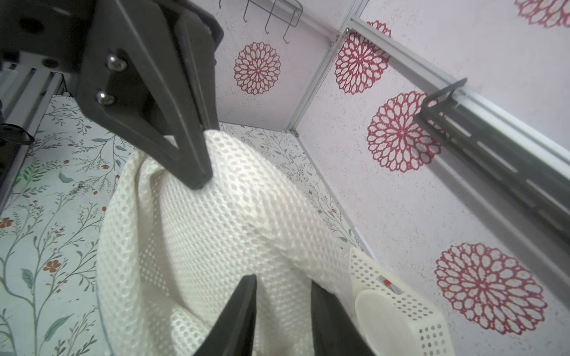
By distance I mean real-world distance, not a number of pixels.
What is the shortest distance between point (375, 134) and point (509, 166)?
316 millimetres

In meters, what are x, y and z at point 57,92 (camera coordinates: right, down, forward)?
(-0.543, -0.183, 0.478)

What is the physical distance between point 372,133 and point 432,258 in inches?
14.14

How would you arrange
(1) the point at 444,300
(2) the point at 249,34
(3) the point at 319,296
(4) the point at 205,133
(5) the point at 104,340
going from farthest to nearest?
1. (2) the point at 249,34
2. (1) the point at 444,300
3. (5) the point at 104,340
4. (4) the point at 205,133
5. (3) the point at 319,296

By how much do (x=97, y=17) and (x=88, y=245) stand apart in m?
0.358

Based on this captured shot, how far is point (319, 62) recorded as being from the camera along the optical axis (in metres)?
0.765

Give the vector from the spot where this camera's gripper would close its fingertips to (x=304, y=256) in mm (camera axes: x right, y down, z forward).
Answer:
(8, -18, -12)

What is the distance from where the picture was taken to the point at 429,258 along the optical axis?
0.515 metres

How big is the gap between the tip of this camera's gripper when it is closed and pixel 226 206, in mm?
46

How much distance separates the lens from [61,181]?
0.351m

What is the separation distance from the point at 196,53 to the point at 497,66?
0.598 metres

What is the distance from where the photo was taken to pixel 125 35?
0.085m

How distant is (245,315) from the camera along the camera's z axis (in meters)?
0.070

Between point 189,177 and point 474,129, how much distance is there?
0.529 meters

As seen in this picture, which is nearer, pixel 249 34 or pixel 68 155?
pixel 68 155

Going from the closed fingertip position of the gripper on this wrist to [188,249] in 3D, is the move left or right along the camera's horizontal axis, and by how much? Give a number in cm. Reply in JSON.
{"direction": "left", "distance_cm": 5.6}

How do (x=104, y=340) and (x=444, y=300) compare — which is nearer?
(x=104, y=340)

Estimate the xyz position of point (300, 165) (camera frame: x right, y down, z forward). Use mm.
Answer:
(66, -31, 735)

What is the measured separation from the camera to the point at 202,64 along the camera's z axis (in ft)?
0.350

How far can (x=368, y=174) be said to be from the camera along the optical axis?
2.111 feet

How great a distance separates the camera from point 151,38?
0.088m

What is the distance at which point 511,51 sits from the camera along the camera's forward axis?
39.5cm

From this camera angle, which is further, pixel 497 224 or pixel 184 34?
pixel 497 224

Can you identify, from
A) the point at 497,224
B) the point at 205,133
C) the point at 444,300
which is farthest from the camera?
the point at 444,300

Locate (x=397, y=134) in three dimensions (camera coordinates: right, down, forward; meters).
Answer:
(0.331, -0.107, 0.576)

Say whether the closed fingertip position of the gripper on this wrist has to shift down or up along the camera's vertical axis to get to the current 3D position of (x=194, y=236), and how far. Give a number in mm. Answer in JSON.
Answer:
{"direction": "up", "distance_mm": 18}

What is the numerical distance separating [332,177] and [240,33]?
1.761 feet
